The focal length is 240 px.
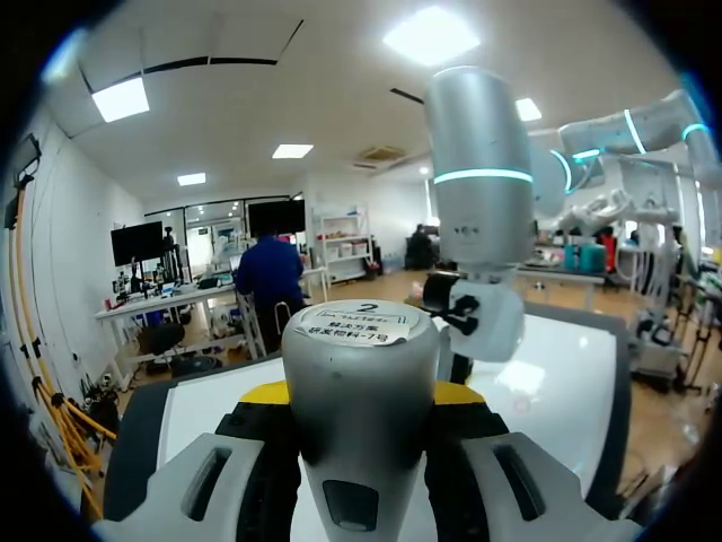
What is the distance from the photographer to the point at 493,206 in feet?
0.538

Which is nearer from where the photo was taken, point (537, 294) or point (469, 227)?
point (469, 227)

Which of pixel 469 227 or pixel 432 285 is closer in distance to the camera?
pixel 469 227

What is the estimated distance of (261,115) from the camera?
2188 mm

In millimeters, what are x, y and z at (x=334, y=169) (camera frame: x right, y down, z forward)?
(-723, -2437, 4887)

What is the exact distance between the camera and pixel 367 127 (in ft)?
9.692

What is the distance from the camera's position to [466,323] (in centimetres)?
19.8

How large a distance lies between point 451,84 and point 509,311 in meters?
0.212

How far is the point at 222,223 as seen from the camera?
4.942m

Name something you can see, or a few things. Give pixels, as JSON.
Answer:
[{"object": "grey probe", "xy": [358, 378]}]

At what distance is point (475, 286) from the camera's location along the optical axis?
200mm

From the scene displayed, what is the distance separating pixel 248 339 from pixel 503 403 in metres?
2.122

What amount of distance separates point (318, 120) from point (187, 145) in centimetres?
193.3

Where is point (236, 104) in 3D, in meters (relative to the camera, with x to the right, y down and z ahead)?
(-1.427, -1.914, 1.788)

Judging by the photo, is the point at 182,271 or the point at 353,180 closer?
the point at 182,271

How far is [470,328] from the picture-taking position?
0.197 meters

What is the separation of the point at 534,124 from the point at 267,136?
400.2 centimetres

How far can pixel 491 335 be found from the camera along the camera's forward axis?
19.5 cm
